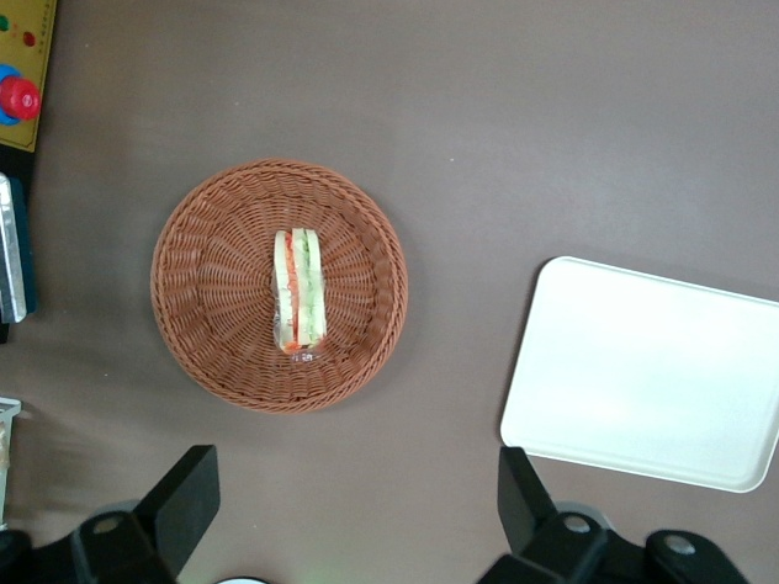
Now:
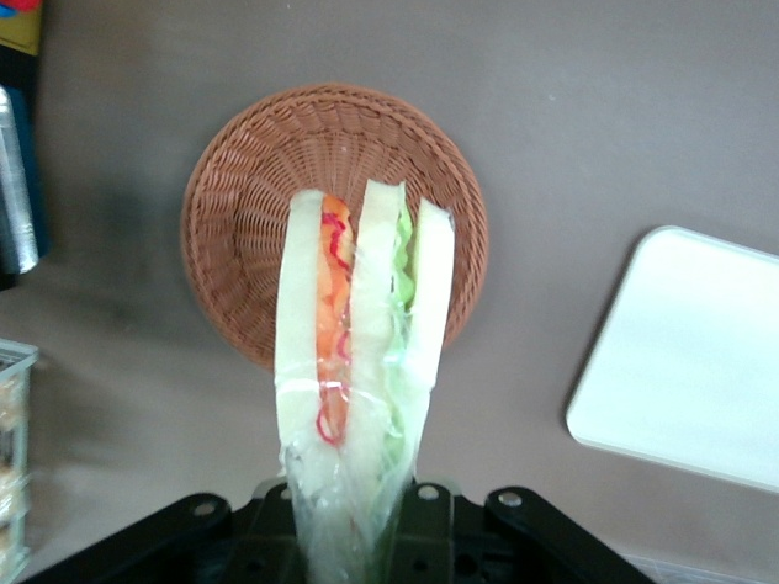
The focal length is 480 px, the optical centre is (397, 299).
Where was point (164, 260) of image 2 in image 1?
[137, 312]
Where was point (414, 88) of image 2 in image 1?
[340, 159]
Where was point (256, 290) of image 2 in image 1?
[219, 332]
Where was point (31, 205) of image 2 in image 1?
[22, 268]
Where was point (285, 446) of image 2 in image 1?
moved
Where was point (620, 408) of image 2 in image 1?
[547, 418]
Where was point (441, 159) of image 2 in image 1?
[362, 212]
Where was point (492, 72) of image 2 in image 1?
[401, 143]
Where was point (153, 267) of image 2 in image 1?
[128, 319]
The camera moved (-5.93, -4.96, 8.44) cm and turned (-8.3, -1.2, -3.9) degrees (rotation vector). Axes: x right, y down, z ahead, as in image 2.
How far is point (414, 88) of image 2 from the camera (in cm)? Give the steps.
Match in image 1: (340, 159)
Lens distortion: small
Without the rotation = (340, 159) rotated by (8.3, 1.2, 3.9) degrees = (360, 77)
Shift in x = 360 - 414 = -54 px
Pixels from centre = 360 - 397 = -37 px
Depth = (focal length * move right - pixels from centre * move ahead) / shift = (480 * (-5.93) - (-37) * 8.44) / (-54) = (-2846.4 - (-312.28)) / (-54) = -2534.12 / (-54) = 46.9 cm
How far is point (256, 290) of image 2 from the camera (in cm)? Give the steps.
Match in image 1: (219, 332)
Lens distortion: small
Without the rotation = (219, 332) rotated by (8.3, 1.2, 3.9) degrees = (230, 251)
Shift in y = 251 - 290 = -39 px
Pixels from centre = 251 - 299 = -48 px
Depth = (focal length * move down - pixels from centre * move ahead) / shift = (480 * (-4.96) - (-48) * 8.44) / (-39) = (-2380.8 - (-405.12)) / (-39) = -1975.68 / (-39) = 50.7 cm
